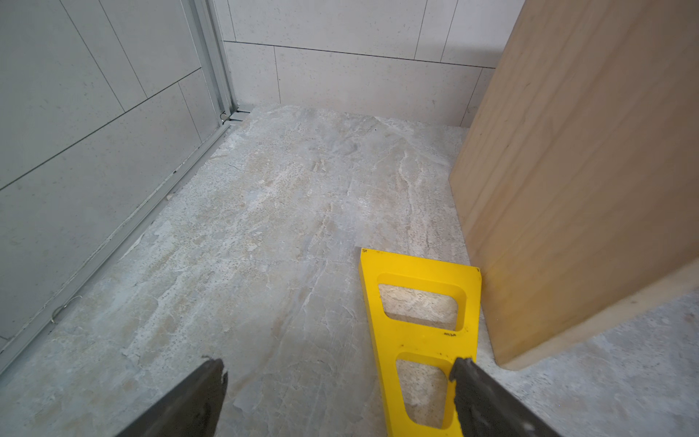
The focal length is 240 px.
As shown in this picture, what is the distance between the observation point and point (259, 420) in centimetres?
14.2

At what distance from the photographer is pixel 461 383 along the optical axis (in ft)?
0.277

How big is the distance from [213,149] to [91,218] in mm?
141

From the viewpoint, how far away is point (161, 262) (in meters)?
0.207

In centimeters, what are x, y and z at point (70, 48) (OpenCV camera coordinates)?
(-23.6, -15.0, 21.5)

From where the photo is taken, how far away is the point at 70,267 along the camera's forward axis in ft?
0.770

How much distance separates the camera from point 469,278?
0.187 meters

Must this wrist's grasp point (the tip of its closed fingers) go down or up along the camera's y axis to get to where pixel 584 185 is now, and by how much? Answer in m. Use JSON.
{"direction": "up", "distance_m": 0.070}

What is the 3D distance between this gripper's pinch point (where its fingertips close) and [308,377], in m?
0.075

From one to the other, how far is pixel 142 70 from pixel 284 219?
0.241m

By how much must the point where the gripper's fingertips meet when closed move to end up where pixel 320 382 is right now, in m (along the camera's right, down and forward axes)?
(-0.012, 0.040, 0.060)

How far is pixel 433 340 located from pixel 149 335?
0.193 m

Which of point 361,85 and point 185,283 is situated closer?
point 185,283

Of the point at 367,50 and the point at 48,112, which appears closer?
the point at 48,112

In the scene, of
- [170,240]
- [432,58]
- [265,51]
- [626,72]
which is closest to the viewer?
[626,72]

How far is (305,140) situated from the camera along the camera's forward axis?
0.335m

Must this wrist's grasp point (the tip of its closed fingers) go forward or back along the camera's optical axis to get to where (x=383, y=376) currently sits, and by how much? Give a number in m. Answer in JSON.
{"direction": "forward", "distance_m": 0.051}

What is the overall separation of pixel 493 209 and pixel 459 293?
0.066 m

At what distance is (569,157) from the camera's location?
125 millimetres

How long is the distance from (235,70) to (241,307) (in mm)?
382

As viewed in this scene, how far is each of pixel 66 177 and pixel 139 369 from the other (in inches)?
7.57

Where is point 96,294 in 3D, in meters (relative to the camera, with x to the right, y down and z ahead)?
(-0.188, 0.046, 0.189)

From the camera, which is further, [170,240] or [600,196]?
[170,240]

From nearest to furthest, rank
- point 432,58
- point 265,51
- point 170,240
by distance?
point 170,240 < point 432,58 < point 265,51

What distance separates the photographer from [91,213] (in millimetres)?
249

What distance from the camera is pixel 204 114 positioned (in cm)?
37.9

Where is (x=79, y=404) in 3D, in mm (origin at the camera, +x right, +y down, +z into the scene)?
(-155, 97, 145)
